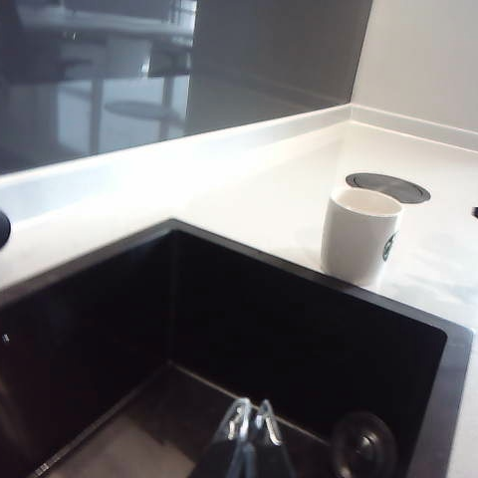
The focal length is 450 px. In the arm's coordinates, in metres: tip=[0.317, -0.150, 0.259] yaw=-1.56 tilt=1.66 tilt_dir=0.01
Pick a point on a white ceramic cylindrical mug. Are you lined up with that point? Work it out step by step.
White ceramic cylindrical mug: at (362, 219)
Where the gripper would land if lowered straight down: below the image
Offset right in the image ≈ 0.088 m
Offset up in the image ≈ 0.389 m
Image right, in the arm's axes = (cos(yaw), sin(yaw)) = (cos(-1.56), sin(-1.56)) = (0.011, -1.000)
Image up, in the arm's axes = (-sin(yaw), cos(yaw)) = (1.000, 0.011)
Move = offset right * image right + offset up * image up = 0.088 * (0.011, -1.000) + 0.389 * (1.000, 0.011) = (0.390, -0.084) m
Target = tip + move = (0.317, -0.150) + (0.390, -0.084) = (0.707, -0.234) m
Distance to move = sqrt(0.390^2 + (-0.084)^2) = 0.399 m
Lined up (within 0.02 m)? 0.399 >= 0.02, so no
